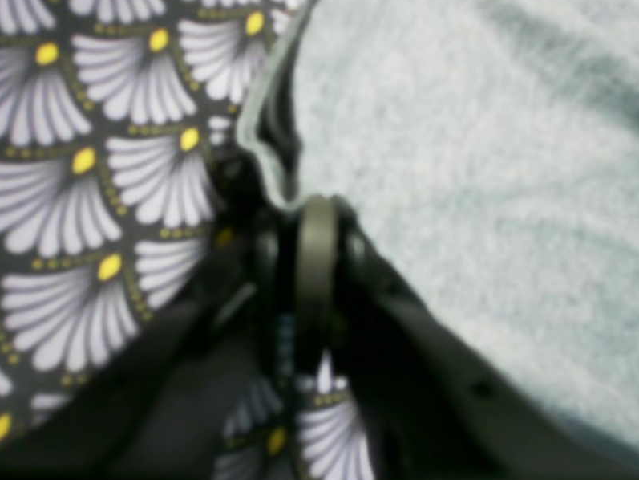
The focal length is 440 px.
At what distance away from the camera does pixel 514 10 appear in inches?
6.49

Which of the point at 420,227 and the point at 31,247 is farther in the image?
the point at 420,227

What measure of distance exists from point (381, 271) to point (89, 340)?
6.7cm

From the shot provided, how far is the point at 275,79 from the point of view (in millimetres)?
121

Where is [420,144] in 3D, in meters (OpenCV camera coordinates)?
(0.031, -0.030, 0.138)

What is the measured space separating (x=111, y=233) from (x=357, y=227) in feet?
0.190

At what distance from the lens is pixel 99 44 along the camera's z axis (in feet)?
0.352

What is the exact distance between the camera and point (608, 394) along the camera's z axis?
0.149 meters

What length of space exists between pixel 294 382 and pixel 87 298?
55 millimetres

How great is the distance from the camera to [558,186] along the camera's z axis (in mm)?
159

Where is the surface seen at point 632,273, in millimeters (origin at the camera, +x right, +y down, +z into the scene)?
(115, 12, 166)

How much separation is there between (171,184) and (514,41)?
136 millimetres

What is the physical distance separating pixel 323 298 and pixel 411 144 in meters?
0.065

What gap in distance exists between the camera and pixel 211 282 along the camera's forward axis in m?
0.085

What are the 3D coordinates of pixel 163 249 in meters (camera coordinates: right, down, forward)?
(-0.039, 0.002, 0.105)

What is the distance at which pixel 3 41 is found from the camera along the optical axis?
0.098 meters

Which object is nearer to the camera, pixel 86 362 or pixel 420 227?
pixel 86 362

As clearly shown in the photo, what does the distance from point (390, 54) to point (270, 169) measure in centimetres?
5.9

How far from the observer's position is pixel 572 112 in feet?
0.563

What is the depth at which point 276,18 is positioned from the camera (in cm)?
12.9
